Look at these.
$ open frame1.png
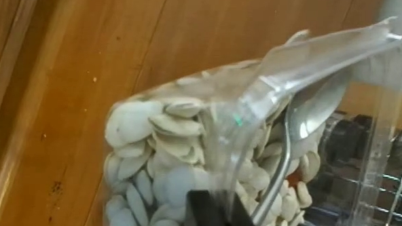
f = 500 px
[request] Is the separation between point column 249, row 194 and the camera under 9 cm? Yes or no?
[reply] No.
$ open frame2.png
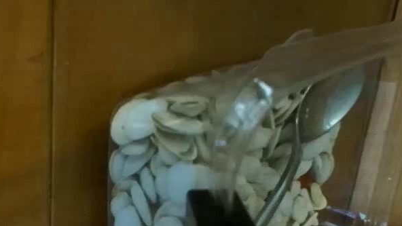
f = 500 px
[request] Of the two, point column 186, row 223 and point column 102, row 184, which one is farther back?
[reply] Point column 102, row 184.
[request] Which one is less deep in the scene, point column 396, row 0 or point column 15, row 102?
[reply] Point column 15, row 102.
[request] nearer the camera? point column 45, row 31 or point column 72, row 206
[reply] Point column 45, row 31.
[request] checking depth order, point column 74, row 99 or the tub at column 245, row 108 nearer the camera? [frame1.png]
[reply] The tub at column 245, row 108.
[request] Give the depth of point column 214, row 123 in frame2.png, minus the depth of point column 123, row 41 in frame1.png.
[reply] -20 cm.
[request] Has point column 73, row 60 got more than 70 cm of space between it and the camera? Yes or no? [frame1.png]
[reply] No.
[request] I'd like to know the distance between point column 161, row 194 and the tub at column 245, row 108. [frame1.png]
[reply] Roughly 4 cm.
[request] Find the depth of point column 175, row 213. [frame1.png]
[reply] Roughly 17 cm.
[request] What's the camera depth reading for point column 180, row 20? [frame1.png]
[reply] Roughly 42 cm.
